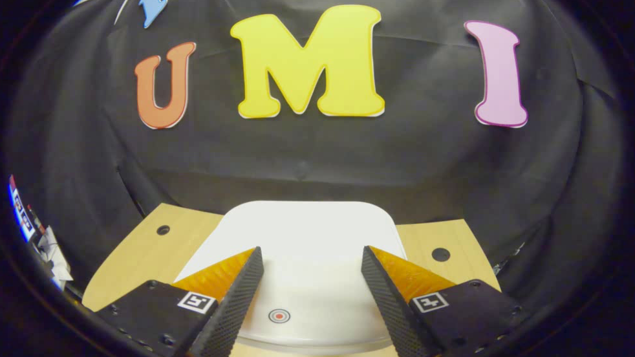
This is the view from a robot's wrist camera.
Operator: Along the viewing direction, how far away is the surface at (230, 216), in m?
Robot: Approx. 0.240 m
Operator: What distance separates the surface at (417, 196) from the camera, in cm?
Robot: Approx. 50.3 cm
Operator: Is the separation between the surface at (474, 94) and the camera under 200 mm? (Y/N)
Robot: N
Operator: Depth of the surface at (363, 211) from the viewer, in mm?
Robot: Approx. 243 mm
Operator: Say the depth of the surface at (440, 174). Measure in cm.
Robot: Approx. 44.9 cm
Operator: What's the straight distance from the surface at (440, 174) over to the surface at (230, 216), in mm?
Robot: Approx. 465 mm
